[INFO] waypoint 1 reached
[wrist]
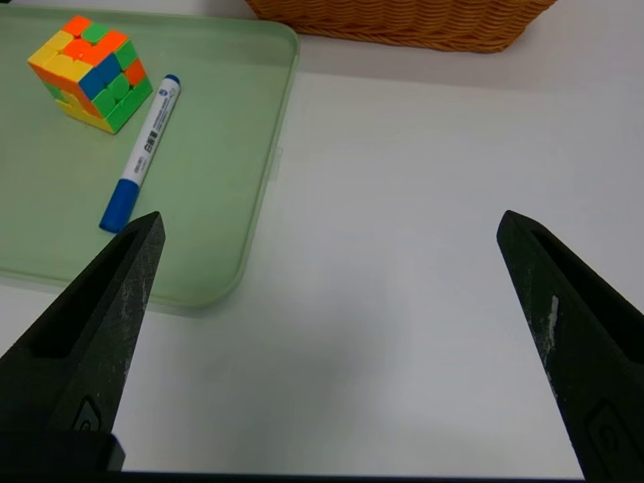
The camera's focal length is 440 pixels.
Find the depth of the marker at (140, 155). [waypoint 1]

approx. 31.1 cm

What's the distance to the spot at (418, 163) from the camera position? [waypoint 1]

approx. 32.5 cm

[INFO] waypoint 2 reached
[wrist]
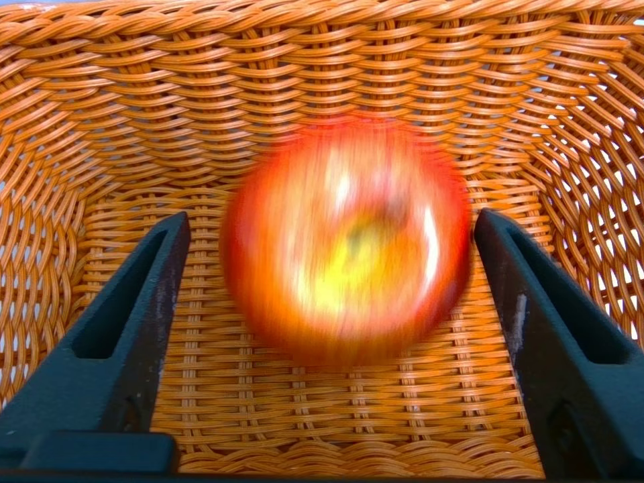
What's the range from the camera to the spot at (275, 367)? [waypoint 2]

approx. 19.0 cm

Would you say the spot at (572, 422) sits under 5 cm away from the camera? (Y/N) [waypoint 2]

N

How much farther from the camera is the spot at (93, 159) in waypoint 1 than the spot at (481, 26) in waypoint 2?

15.8 cm

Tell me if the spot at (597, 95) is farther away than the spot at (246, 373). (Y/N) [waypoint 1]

Y

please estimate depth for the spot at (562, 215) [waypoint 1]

approx. 30.6 cm

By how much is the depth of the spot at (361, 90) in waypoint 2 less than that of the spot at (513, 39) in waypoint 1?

17.3 cm

